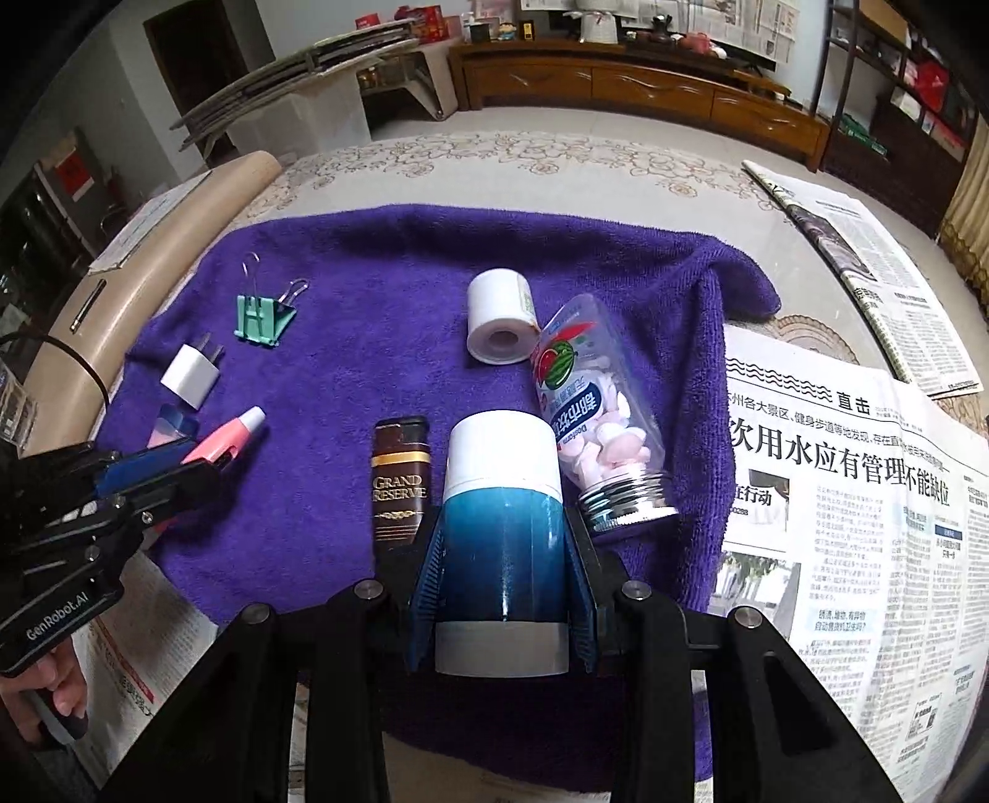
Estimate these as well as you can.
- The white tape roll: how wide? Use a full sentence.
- The white tape roll is approximately 1.1 inches in width.
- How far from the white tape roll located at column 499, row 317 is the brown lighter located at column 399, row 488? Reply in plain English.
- Straight-line distance, the brown lighter to the white tape roll: 2.9 inches.
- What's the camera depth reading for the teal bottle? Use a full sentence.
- The teal bottle sits 3.6 inches from the camera.
